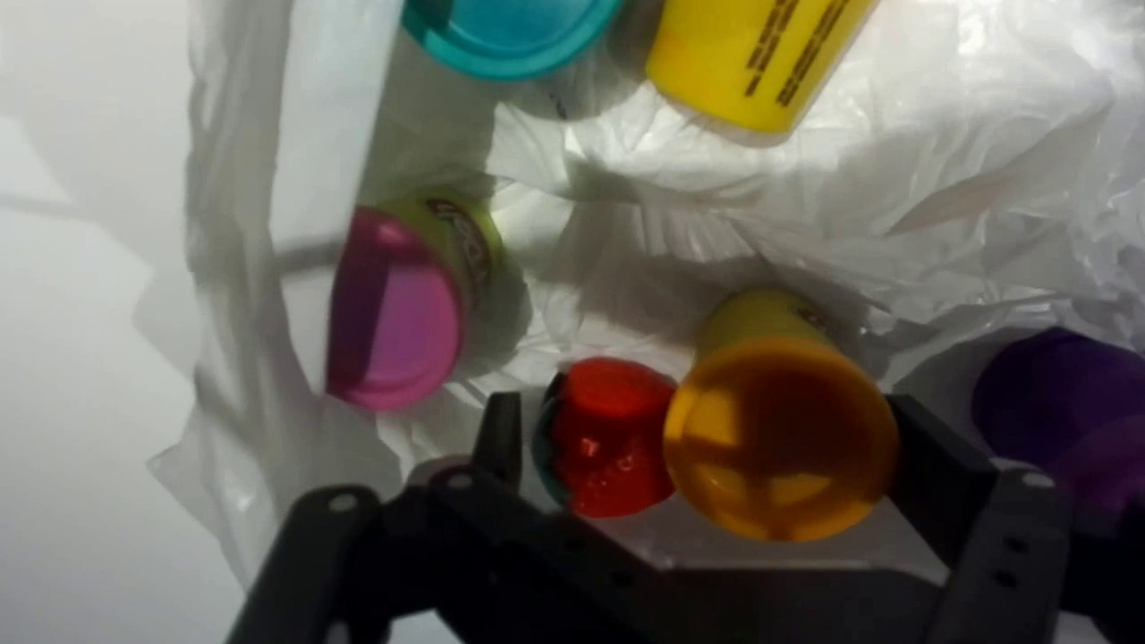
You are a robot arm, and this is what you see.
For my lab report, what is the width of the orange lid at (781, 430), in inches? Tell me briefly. Around 2.0 inches, I'd say.
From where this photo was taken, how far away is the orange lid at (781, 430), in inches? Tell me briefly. Close to 5.7 inches.
